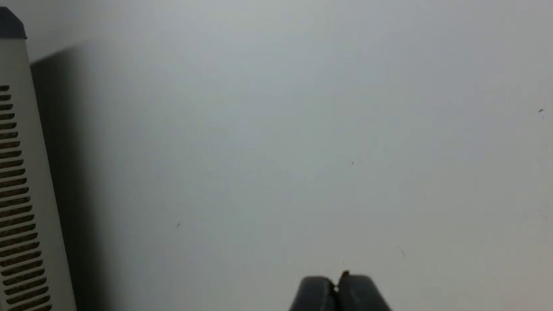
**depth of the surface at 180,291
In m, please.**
1.033 m

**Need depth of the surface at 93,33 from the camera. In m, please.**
1.028 m

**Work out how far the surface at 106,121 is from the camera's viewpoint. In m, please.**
1.060 m

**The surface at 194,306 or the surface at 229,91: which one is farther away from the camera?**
the surface at 194,306

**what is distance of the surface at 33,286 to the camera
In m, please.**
1.053 m

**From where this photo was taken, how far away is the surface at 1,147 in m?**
1.026 m

